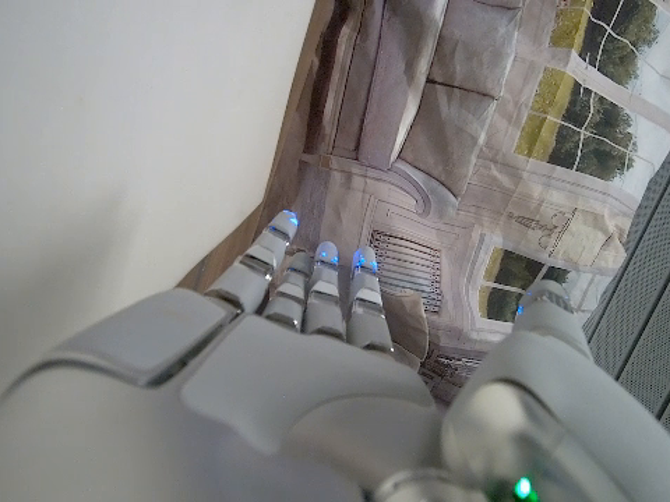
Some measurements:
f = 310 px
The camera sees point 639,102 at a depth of 23.9 inches.
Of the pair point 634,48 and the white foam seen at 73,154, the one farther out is point 634,48.
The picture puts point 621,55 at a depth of 23.2 inches.
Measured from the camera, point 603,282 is 26.2 inches away.
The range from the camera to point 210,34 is 9.8 inches.
